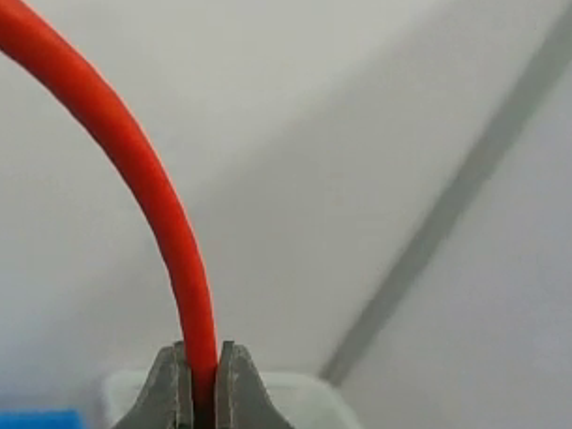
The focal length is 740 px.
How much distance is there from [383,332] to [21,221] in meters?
0.58

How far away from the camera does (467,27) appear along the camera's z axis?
0.82 meters

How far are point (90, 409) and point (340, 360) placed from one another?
393 millimetres

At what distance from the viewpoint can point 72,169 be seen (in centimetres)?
63.7

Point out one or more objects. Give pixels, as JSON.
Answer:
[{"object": "red cable", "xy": [98, 132]}]

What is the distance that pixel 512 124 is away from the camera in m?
0.94

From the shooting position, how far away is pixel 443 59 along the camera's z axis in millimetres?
828

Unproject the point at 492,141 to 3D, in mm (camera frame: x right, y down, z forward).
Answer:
(255, -89, 951)

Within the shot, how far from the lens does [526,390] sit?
896 mm

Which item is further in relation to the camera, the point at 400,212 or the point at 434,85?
the point at 400,212

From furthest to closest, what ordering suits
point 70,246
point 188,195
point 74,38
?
point 188,195 → point 70,246 → point 74,38

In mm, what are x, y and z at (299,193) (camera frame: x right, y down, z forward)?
(13, -22, 829)

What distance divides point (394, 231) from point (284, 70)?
0.35 metres

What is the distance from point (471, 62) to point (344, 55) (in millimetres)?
193

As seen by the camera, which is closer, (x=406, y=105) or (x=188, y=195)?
(x=188, y=195)

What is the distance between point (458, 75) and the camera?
2.825ft

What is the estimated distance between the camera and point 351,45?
2.425 ft

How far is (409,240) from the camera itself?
3.324 feet
